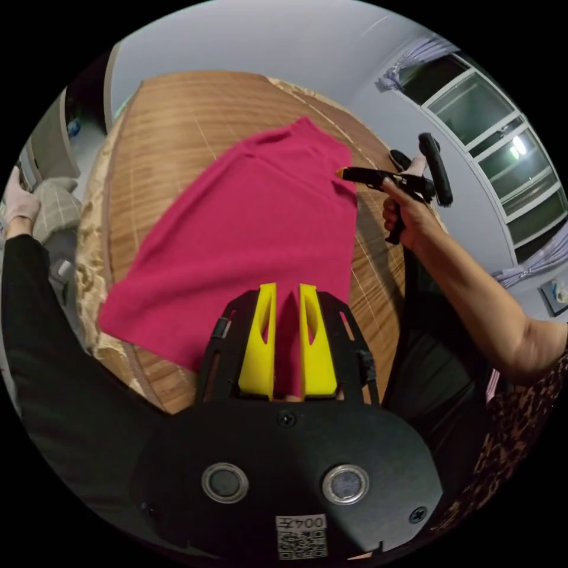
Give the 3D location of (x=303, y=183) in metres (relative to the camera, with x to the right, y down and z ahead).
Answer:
(0.033, -0.198, 0.272)

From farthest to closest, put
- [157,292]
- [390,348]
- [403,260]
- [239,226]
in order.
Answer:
1. [403,260]
2. [390,348]
3. [239,226]
4. [157,292]

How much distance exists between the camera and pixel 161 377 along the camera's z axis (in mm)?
131

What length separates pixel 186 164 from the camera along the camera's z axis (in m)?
0.204

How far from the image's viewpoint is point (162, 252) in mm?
154

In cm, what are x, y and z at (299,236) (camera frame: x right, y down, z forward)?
(2.0, -7.6, 23.4)

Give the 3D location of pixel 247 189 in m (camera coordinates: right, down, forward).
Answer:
(-0.060, -0.158, 0.231)

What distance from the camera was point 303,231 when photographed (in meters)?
0.241

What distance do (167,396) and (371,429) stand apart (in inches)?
7.39

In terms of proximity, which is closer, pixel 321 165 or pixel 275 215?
pixel 275 215

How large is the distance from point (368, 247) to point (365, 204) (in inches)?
5.89

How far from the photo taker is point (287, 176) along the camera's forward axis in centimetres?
26.0

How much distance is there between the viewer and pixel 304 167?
28.8 cm

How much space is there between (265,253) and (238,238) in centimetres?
4.1

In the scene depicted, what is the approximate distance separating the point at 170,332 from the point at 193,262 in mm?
79

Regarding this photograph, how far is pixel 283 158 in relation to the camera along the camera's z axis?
0.888 ft

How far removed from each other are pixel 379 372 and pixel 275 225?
314 millimetres

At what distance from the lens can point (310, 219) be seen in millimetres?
256

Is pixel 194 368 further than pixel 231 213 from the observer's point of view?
No

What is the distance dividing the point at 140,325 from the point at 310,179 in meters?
0.356

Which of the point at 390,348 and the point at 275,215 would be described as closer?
the point at 275,215

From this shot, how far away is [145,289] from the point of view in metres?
0.133

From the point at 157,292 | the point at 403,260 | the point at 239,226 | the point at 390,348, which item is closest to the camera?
the point at 157,292
